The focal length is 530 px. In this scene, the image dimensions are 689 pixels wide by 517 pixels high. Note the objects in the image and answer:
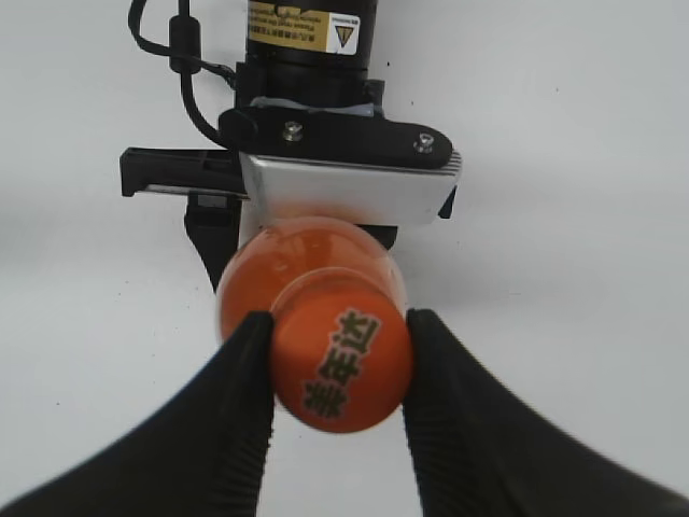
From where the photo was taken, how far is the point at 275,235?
0.506ft

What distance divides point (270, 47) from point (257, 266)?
109 millimetres

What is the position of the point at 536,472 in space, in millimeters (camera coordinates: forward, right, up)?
(63, 22, -28)

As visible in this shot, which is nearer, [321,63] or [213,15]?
[321,63]

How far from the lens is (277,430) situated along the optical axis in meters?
0.343

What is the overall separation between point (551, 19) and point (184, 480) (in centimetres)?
39.0

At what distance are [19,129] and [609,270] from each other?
0.396 meters

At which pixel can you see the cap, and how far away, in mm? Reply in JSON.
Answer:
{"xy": [341, 367], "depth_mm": 102}

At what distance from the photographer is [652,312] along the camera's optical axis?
0.386 m

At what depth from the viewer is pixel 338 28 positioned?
207 millimetres

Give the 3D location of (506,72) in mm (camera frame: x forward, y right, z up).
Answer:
(365, 110, 115)

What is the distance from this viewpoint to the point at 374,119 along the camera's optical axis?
0.577 ft

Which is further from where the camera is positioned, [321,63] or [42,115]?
[42,115]

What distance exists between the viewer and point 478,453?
0.068 metres

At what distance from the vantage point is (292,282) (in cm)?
12.7

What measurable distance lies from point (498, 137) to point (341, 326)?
29.6 cm

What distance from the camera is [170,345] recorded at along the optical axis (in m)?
0.331

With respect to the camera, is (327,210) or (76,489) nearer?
(76,489)
